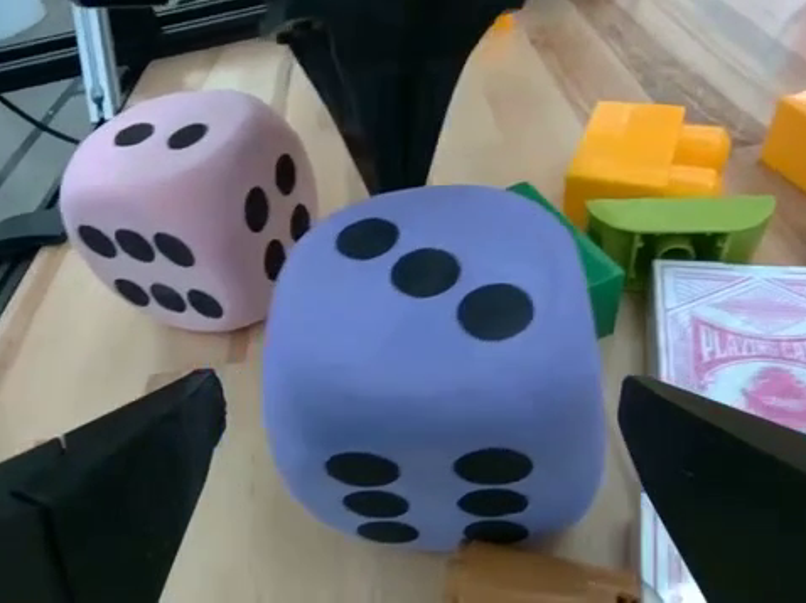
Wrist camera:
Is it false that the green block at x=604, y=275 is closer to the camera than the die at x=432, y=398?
Yes.
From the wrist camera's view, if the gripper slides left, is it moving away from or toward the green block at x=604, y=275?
Away from.
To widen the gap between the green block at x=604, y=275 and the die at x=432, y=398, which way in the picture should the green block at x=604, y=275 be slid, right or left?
Right.
